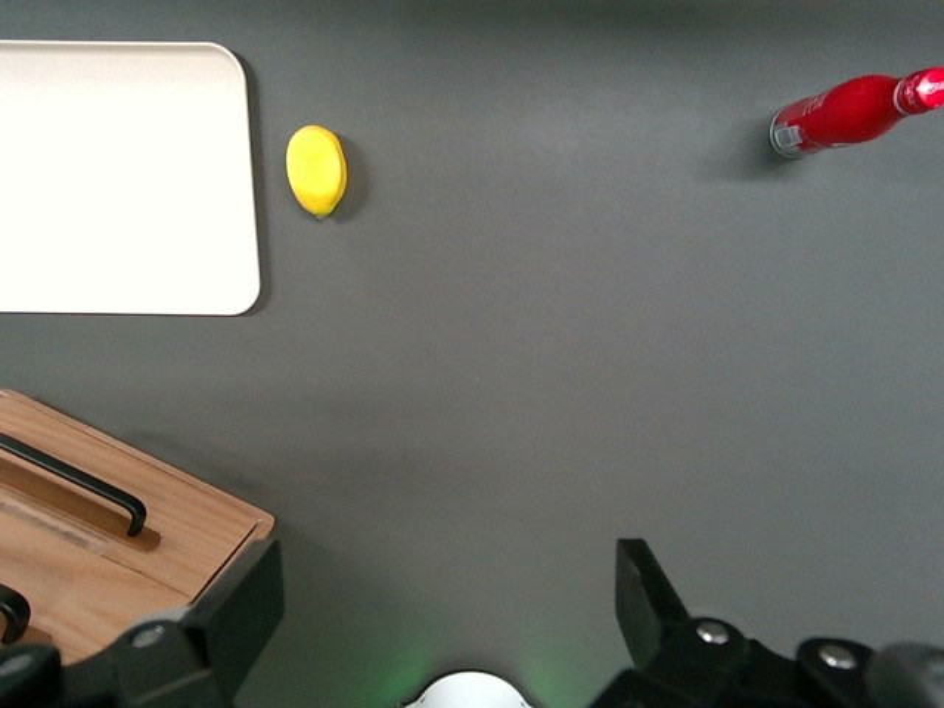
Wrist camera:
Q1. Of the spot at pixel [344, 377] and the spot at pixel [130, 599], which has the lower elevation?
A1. spot at pixel [344, 377]

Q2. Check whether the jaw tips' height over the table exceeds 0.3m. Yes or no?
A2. Yes.

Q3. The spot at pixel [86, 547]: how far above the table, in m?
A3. 0.17

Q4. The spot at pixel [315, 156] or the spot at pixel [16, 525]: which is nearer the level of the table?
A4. spot at pixel [315, 156]

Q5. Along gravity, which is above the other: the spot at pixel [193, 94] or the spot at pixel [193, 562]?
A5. spot at pixel [193, 562]

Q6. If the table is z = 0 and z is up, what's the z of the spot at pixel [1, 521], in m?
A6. 0.18

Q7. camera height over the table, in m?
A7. 0.61

